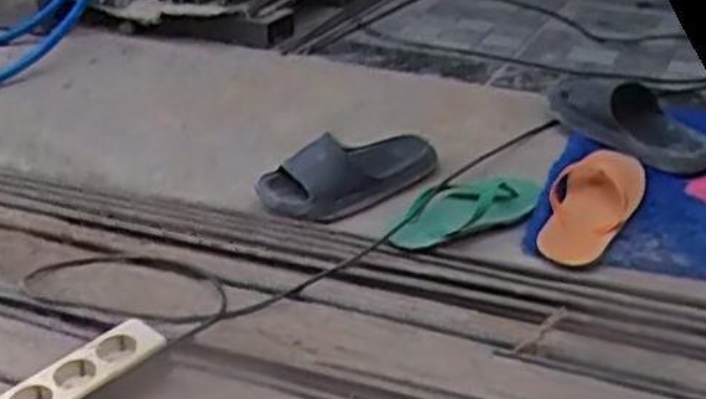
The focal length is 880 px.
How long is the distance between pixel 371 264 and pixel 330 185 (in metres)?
0.18

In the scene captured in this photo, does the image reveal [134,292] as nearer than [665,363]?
No

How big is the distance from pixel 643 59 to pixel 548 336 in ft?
3.50

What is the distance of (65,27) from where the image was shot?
1883 mm

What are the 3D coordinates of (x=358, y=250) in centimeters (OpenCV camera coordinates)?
(0.7, 6.4, 111.6)

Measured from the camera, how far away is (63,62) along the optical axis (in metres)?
1.73

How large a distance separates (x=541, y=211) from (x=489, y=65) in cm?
57.7

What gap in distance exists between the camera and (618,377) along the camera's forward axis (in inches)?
35.49

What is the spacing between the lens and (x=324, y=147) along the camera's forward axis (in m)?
1.26

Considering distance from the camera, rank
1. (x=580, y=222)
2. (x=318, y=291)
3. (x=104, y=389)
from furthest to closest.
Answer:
1. (x=580, y=222)
2. (x=318, y=291)
3. (x=104, y=389)

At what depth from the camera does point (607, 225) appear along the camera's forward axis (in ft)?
3.80

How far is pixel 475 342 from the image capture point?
0.96 metres

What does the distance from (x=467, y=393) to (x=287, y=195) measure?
1.521 feet

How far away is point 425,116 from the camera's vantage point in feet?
4.83

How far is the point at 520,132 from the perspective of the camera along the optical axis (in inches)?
55.08

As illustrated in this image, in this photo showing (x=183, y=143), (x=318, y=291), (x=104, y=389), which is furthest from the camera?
(x=183, y=143)

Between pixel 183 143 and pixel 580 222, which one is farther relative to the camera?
pixel 183 143

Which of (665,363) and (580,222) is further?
(580,222)

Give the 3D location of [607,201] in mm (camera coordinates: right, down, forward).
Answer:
(349, 3, 1198)

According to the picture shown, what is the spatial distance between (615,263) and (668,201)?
0.17 metres

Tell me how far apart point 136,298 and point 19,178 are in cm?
40.5

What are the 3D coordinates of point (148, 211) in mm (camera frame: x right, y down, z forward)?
(-284, 17, 1230)

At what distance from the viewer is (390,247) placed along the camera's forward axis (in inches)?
44.02
